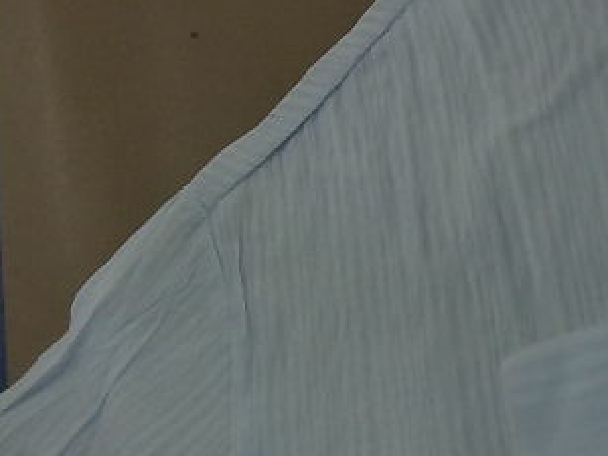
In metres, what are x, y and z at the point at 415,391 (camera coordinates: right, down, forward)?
(0.038, 0.055, 0.309)

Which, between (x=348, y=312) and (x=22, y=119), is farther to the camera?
(x=22, y=119)

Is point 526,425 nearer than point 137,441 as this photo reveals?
Yes

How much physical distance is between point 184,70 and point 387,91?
0.098 metres

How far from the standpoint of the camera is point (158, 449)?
0.356m

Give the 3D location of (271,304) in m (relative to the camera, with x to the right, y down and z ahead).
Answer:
(-0.012, 0.028, 0.344)

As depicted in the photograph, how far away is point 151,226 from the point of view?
1.244ft

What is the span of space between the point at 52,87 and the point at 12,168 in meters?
0.041

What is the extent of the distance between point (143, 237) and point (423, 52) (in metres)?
0.138

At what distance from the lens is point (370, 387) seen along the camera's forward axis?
0.318 metres

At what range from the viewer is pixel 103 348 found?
0.378 metres

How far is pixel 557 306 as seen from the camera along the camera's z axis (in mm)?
289

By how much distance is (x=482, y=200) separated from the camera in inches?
12.18

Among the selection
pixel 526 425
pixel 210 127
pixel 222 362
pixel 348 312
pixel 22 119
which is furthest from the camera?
pixel 22 119

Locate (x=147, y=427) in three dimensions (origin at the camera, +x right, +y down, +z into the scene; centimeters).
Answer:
(-6.0, 7.6, 36.1)

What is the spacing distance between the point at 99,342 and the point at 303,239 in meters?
0.099

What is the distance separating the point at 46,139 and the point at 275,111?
4.78 inches

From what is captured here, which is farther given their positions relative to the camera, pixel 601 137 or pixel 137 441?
pixel 137 441

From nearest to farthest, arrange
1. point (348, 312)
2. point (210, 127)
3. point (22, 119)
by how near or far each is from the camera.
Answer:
1. point (348, 312)
2. point (210, 127)
3. point (22, 119)

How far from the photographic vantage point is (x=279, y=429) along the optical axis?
1.090 feet

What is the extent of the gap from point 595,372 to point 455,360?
0.054 meters

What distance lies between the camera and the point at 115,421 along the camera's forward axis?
0.369 m

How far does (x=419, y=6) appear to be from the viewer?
1.109 ft
